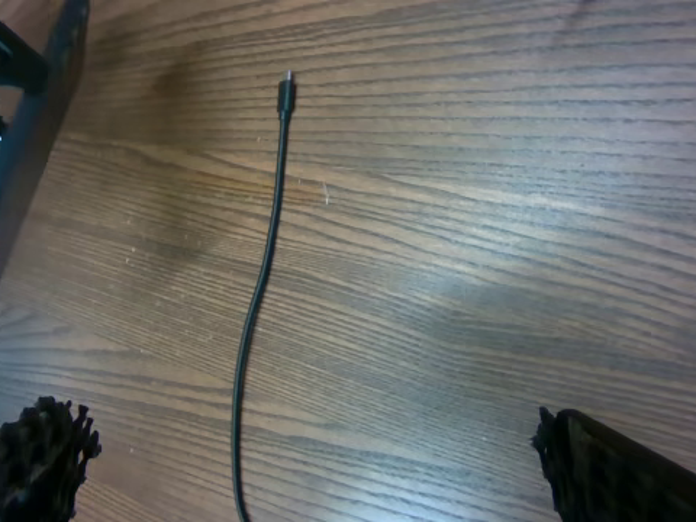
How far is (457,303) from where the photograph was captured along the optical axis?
0.279 metres

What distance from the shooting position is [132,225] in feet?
1.196

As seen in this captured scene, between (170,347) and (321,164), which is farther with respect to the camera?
(170,347)

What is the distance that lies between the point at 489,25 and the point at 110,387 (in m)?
0.379

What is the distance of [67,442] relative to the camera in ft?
0.273

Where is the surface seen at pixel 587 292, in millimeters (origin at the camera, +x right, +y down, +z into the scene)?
(127, 17, 256)

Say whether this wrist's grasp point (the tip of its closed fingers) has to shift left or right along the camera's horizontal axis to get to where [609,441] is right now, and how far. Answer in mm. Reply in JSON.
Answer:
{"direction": "right", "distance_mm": 49}

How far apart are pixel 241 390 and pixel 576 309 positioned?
0.221 meters

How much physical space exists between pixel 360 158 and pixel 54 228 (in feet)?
0.935

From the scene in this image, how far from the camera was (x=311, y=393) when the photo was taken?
313 mm

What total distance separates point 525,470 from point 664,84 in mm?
216

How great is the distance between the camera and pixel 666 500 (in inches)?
2.62

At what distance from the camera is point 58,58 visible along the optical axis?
0.690 ft

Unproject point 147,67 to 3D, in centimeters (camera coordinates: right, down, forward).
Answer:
(-15.7, -15.2, 35.7)

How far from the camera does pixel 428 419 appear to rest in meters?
0.286

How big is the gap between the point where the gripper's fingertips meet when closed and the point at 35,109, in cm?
19.3

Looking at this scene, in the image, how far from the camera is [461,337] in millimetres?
279

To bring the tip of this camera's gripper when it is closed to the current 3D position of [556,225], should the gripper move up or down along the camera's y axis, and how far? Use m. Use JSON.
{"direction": "up", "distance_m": 0.054}

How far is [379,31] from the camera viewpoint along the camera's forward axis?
0.293 metres

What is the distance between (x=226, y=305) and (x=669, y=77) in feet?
0.957

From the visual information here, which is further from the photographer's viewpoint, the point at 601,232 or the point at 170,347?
the point at 170,347

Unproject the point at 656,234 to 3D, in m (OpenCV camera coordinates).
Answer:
(0.156, -0.014, 0.245)

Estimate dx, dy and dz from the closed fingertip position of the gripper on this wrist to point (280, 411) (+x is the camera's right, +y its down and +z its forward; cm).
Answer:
(-4.1, 6.9, 22.6)

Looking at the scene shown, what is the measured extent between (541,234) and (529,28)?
0.114 m

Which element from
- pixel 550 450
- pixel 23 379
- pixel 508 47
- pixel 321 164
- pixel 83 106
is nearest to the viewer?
pixel 550 450

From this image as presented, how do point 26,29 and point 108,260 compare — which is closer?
point 108,260

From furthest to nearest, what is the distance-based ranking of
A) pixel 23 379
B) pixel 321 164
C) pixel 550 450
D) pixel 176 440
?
1. pixel 23 379
2. pixel 176 440
3. pixel 321 164
4. pixel 550 450
